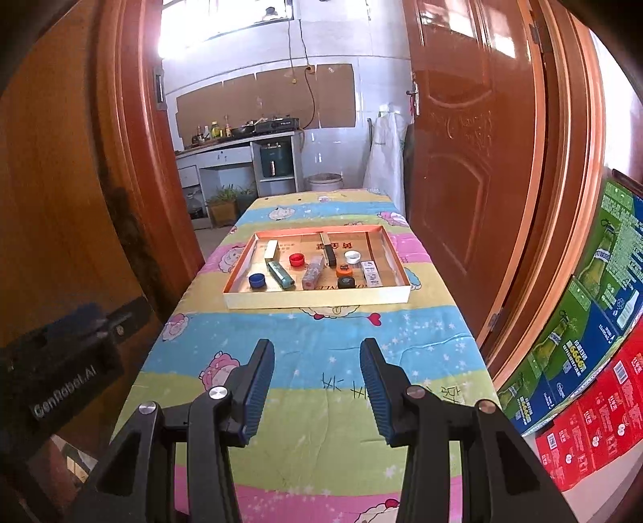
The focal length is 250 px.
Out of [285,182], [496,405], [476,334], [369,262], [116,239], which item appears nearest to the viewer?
[496,405]

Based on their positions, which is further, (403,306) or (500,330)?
(500,330)

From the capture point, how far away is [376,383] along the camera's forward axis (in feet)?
0.292

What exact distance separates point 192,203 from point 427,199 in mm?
1975

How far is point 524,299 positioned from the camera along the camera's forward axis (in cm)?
50.5

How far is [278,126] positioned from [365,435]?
187.6 cm

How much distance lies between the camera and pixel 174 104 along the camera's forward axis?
5.704 feet

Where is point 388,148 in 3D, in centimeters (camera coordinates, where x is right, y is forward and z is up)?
(47.1, 145.9, 89.8)

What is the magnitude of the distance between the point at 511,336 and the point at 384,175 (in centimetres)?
133.2

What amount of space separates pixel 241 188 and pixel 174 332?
78.32 inches

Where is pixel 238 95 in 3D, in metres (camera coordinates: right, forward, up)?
(-0.758, 1.744, 1.746)

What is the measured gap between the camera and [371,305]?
377 mm

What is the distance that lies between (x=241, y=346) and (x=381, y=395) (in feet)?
0.937

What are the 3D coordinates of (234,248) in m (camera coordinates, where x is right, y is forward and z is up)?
(-0.207, 0.574, 0.079)

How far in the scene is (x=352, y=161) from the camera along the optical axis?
83.00 inches

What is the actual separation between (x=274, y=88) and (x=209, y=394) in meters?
2.463

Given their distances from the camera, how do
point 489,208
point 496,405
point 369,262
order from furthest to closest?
point 489,208 → point 369,262 → point 496,405

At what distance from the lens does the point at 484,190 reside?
0.596 meters

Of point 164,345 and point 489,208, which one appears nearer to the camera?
point 164,345

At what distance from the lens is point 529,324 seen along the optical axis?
48.4 centimetres

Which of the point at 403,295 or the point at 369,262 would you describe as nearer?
the point at 403,295

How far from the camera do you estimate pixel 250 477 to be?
0.603 feet

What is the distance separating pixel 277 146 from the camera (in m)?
1.743
